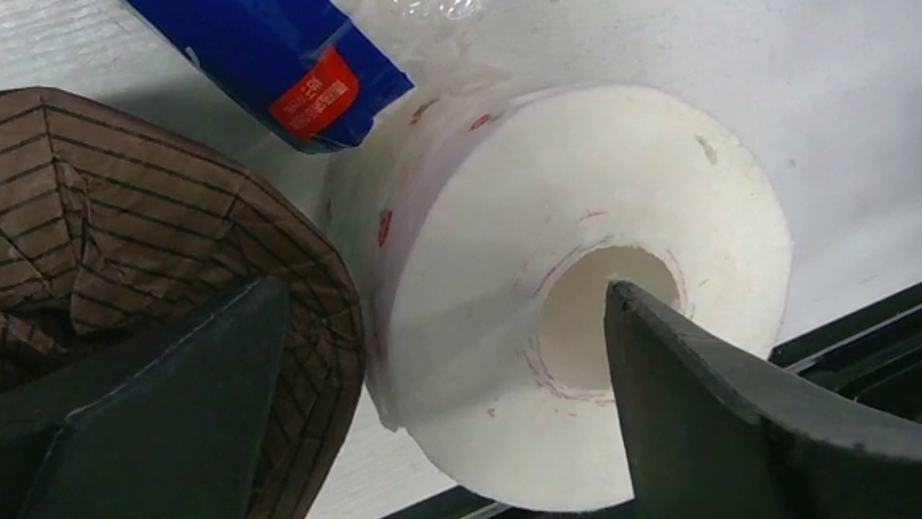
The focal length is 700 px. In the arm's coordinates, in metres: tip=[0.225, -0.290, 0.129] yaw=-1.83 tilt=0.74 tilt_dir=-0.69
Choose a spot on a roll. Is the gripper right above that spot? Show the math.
Roll: pixel (513, 195)
Going straight down, the gripper lands at: (435, 285)
Offset right in the image ≈ 0.018 m
Offset up in the image ≈ 0.019 m
Image right, in the arm's axes = (cos(yaw), sin(yaw)) = (cos(-1.83), sin(-1.83)) = (-0.256, -0.967)
Image up, in the arm's axes = (-sin(yaw), cos(yaw)) = (0.967, -0.256)
Move = offset right * image right + offset up * image up = 0.018 * (-0.256, -0.967) + 0.019 * (0.967, -0.256) = (0.014, -0.022) m
New position = tip + move = (0.225, -0.290) + (0.014, -0.022) = (0.239, -0.312) m
Distance to move = sqrt(0.014^2 + (-0.022)^2) = 0.026 m
Lined up (within 0.02 m)? 0.026 >= 0.02, so no
